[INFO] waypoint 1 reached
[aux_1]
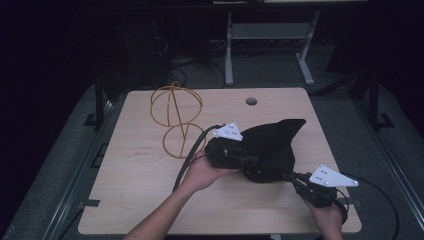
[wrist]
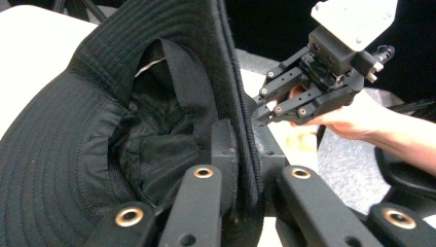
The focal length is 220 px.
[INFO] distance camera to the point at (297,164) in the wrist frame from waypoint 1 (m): 0.316
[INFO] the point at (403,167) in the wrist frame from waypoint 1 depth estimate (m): 0.335
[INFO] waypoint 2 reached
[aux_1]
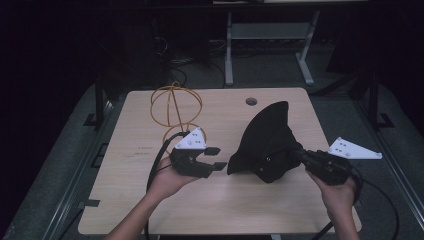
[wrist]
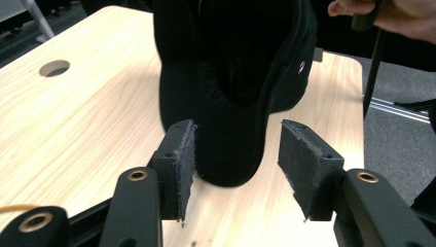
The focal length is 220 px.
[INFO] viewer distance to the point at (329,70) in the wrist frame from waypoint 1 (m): 0.219
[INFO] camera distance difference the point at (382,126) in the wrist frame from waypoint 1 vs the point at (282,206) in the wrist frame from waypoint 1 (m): 0.194
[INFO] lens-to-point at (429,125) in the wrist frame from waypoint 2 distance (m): 1.240
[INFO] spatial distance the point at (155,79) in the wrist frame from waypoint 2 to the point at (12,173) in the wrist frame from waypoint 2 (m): 0.227
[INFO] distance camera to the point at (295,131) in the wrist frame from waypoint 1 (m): 0.356
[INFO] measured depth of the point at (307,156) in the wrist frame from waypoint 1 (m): 0.327
